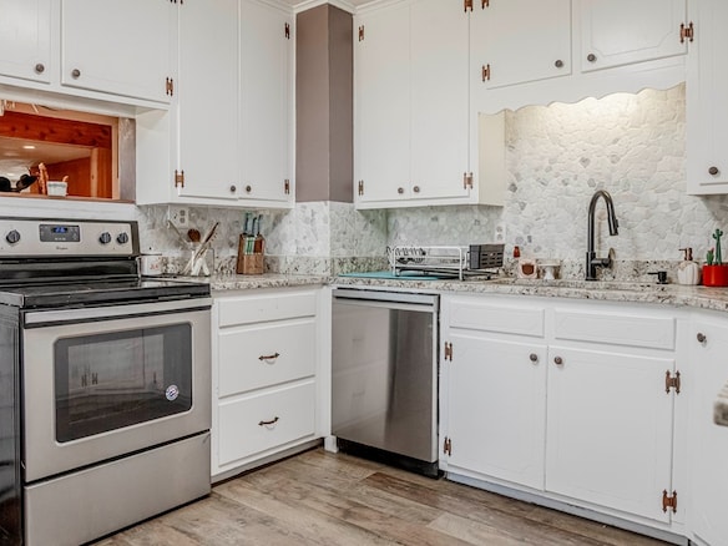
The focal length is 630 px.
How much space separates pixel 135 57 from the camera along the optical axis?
2.84 m

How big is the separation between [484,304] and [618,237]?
81 cm

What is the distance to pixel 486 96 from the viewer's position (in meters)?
3.09

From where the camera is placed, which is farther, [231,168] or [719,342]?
[231,168]

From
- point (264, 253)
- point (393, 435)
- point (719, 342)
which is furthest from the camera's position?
point (264, 253)

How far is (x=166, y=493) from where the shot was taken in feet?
8.32

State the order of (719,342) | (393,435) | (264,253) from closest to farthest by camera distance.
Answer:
(719,342) → (393,435) → (264,253)

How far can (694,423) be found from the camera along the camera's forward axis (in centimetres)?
223

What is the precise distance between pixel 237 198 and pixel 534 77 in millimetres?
1592

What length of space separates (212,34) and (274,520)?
2.33 m

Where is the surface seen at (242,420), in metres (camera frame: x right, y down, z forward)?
(-0.57, 0.69, 2.95)

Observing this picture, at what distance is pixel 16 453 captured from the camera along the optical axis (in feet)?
7.07

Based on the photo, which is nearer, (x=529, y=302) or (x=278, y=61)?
(x=529, y=302)

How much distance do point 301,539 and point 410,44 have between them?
2501mm

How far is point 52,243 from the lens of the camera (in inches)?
105

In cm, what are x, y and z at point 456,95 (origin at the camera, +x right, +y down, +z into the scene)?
(47, -91, 321)

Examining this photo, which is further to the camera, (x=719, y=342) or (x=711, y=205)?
(x=711, y=205)

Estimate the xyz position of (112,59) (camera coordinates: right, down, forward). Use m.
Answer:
(-1.11, -0.94, 2.75)

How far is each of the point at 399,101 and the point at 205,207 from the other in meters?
1.23

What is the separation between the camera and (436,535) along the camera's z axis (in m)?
2.38

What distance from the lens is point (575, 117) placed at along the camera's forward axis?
3.13 m

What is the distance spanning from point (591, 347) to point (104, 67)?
2359 millimetres

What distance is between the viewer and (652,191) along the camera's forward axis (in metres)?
2.94
